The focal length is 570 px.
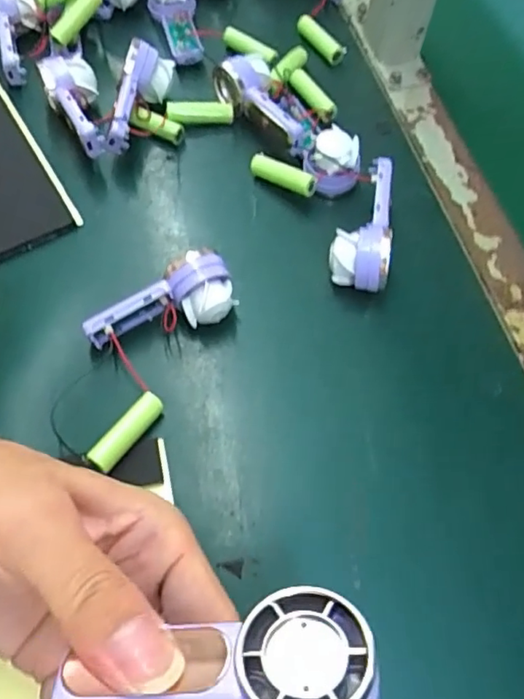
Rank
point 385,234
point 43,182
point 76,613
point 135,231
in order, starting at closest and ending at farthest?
point 76,613 < point 385,234 < point 135,231 < point 43,182

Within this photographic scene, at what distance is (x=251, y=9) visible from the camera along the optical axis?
1.665 feet

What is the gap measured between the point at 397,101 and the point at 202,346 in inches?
10.52

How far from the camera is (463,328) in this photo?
367 mm

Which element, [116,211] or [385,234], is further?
[116,211]

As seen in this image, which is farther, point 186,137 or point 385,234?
point 186,137

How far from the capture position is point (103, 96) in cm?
47.3

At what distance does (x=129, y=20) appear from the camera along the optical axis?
491mm

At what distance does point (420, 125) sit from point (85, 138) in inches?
10.03

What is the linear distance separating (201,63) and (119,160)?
0.123 m

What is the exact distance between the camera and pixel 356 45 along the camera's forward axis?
0.468 m

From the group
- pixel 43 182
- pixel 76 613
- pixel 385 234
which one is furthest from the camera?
pixel 43 182

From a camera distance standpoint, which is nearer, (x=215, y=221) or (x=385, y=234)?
(x=385, y=234)

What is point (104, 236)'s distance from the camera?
39.3cm

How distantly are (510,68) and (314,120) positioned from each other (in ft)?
1.132

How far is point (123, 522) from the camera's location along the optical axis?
20.7 cm

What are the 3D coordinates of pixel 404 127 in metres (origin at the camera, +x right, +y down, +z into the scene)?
(0.112, -0.175, 0.448)

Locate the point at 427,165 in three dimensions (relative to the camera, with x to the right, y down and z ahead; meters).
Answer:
(0.125, -0.139, 0.430)

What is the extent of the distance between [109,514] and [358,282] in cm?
21.8

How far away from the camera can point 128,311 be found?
13.21 inches

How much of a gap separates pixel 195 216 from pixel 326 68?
0.188 m

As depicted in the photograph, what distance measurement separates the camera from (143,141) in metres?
0.419

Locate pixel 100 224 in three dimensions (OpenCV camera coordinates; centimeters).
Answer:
(-11.3, -8.8, 39.7)
